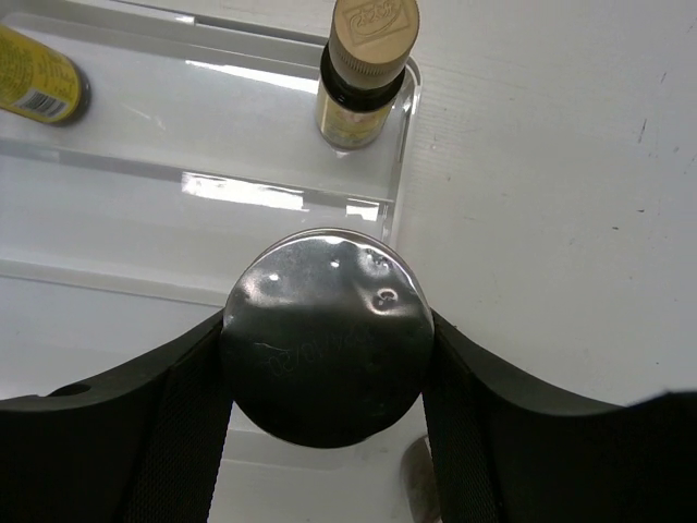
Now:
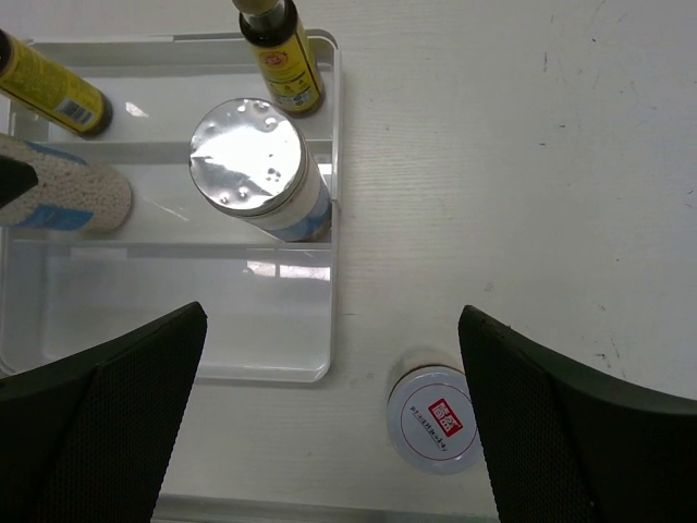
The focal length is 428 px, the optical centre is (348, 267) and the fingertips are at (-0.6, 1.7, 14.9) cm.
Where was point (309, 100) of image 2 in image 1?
[367, 140]
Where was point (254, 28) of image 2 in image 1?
[340, 88]
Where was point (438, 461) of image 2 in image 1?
out of view
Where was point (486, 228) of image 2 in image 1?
[535, 312]
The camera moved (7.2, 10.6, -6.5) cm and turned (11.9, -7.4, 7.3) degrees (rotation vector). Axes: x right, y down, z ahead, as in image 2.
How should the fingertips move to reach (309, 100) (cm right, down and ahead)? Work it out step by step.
In image 1: (367, 140)
Lens distortion: small
With the camera's turn undone = (367, 140) rotated by (-11.9, 7.4, -7.3) degrees = (411, 227)
Shift in y = 227 - 100 = 127 px
Pixels from centre = 227 - 267 = -40 px
Depth = (focal length * move down - pixels from centre * move ahead) / shift = (428 * 10.6 - (-40) * (-6.5)) / 127 = (4536.8 - 260) / 127 = 4276.8 / 127 = 33.7 cm
Right of the camera = (x - centre x) * depth / focal length = (309 - 348) * 33.7 / 428 = -3.1 cm
Down from the camera = (y - centre y) * depth / focal length = (100 - 267) * 33.7 / 428 = -13.1 cm
From the fingertips = (right, down, depth) - fingertips = (-3.1, -13.1, 33.7) - (-0.6, 1.7, 14.9) = (-2.5, -14.8, 18.8) cm
If I closed now, would that point be between the fingertips? no
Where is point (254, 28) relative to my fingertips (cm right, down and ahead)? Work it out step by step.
In image 1: (340, 88)
Lens distortion: small
With the camera's turn undone = (340, 88) rotated by (-11.9, 7.4, -7.3) degrees = (378, 184)
Shift in y = 184 - 28 = 156 px
Pixels from centre = 184 - 267 = -83 px
Depth = (focal length * move down - pixels from centre * move ahead) / shift = (428 * 10.6 - (-83) * (-6.5)) / 156 = (4536.8 - 539.5) / 156 = 3997.3 / 156 = 25.6 cm
Right of the camera ~ -5.7 cm
Down from the camera ~ -14.5 cm
From the fingertips = (right, down, depth) - fingertips = (-5.7, -14.5, 25.6) - (-0.6, 1.7, 14.9) = (-5.1, -16.2, 10.7) cm
If I closed now, would that point be between the fingertips? no
